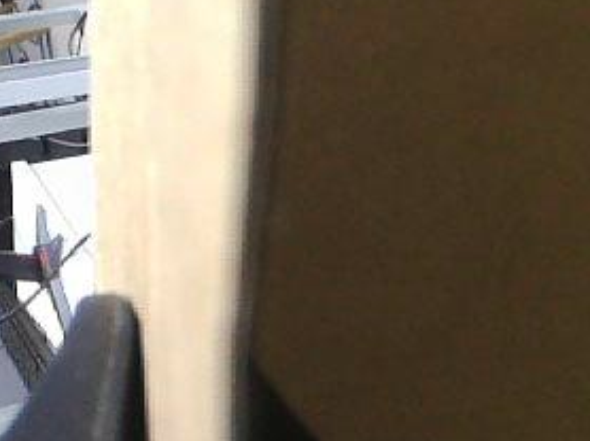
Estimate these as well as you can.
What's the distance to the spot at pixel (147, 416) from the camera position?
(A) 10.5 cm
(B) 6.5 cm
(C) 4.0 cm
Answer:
(A)
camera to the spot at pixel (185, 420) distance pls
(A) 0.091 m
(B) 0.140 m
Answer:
(A)
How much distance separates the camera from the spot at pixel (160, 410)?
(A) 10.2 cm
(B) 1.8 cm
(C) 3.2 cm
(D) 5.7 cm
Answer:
(A)
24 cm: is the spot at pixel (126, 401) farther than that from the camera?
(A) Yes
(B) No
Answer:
(B)
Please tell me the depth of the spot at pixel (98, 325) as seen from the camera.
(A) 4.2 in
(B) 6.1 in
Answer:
(A)
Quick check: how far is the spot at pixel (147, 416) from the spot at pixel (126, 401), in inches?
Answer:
0.4 in
